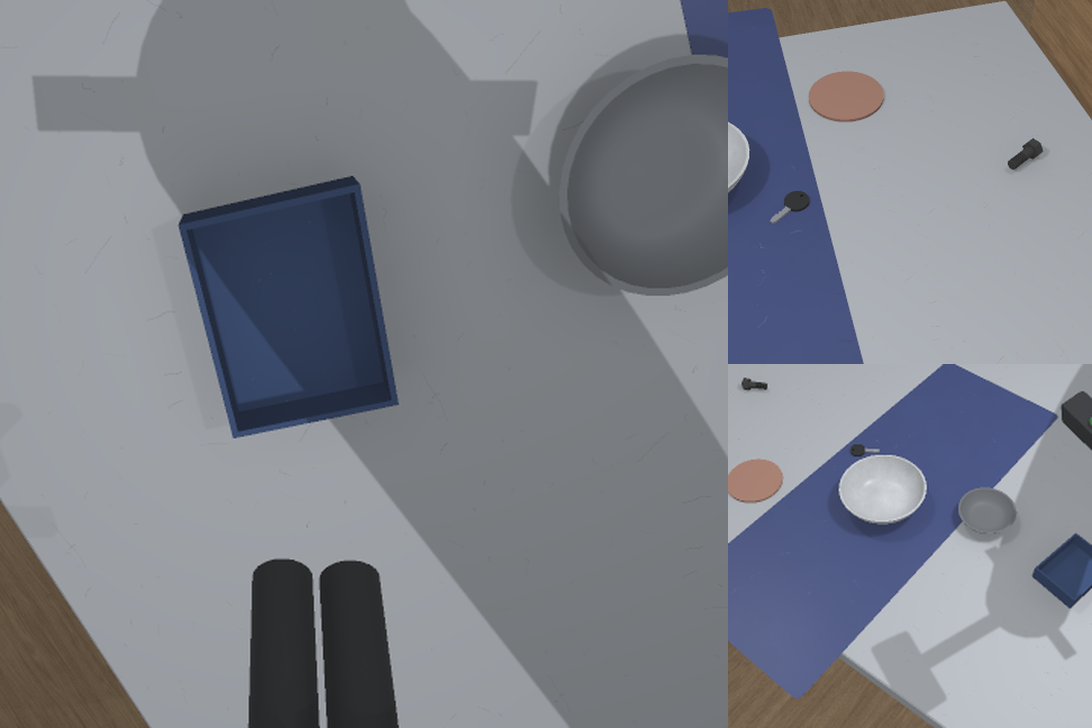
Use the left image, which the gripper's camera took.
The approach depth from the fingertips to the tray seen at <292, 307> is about 7.5 inches.
